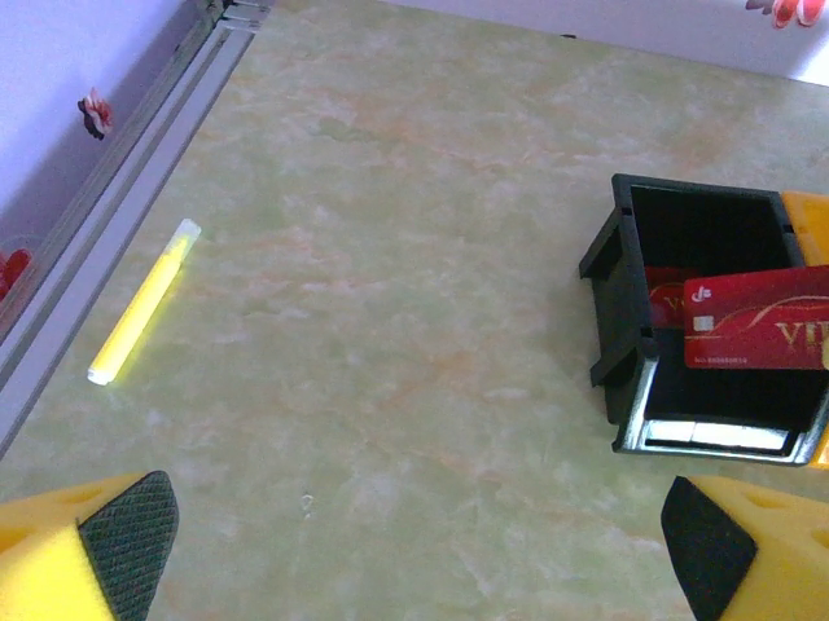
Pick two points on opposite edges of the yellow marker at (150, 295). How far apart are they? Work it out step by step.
Real span ≈ 13.4 cm
Endpoints: (95, 382), (195, 224)
Span in pixels = sqrt((195 - 95)^2 + (382 - 224)^2) = 187 px
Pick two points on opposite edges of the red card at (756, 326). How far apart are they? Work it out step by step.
Real span ≈ 5.4 cm
Endpoints: (756, 272), (756, 368)
Span in pixels = 368 - 272 = 96 px
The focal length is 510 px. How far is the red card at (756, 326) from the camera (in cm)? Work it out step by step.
Distance = focal length * real span / span in pixels = 510 * 5.4 / 96 = 28.7 cm
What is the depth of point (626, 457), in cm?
33.3
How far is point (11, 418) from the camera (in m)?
0.323
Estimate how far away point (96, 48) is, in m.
0.450
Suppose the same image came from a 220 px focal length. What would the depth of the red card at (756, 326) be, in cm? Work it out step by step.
Distance = focal length * real span / span in pixels = 220 * 5.4 / 96 = 12.4 cm
